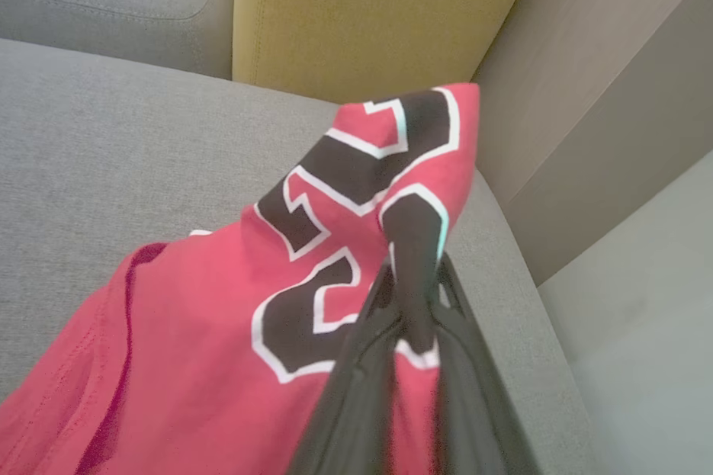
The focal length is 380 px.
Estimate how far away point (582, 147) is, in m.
0.419
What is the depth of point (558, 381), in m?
0.319
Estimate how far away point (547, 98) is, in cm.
42.5
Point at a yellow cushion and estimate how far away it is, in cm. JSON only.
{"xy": [371, 3], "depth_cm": 39.6}
